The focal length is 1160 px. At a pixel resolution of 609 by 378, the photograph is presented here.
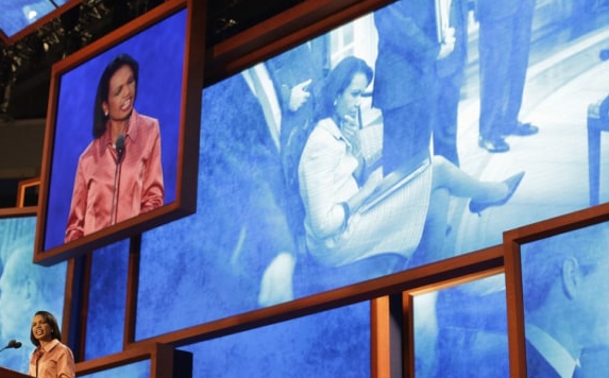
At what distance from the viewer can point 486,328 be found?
318 inches

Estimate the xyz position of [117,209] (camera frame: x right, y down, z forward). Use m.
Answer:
(-1.37, 0.15, 8.51)

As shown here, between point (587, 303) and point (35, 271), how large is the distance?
20.1 feet

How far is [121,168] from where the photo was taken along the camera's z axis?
340 inches

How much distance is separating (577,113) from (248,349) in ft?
10.2

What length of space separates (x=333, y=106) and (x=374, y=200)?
0.81 meters

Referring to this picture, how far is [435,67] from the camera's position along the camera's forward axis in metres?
7.29

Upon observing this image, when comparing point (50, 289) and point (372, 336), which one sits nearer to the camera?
point (372, 336)

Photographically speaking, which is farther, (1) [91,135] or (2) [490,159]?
(1) [91,135]

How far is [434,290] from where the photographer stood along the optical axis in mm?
8266

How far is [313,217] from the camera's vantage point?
7.70 metres

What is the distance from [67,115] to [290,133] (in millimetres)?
2283

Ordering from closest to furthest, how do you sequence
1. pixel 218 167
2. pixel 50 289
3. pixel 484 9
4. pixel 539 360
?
pixel 539 360 < pixel 484 9 < pixel 218 167 < pixel 50 289

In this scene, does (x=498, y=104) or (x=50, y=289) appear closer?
(x=498, y=104)

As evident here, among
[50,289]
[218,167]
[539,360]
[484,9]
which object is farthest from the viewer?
[50,289]

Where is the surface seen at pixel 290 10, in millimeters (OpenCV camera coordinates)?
(-98, -1271, 8257)

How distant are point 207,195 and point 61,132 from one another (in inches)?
62.9

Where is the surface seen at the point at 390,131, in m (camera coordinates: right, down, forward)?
(0.55, -0.37, 7.41)

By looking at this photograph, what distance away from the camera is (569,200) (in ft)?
20.8

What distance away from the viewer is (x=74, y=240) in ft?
28.8

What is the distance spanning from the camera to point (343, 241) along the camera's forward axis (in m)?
7.43

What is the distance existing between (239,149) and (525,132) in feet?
8.16

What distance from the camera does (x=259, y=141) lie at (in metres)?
8.29
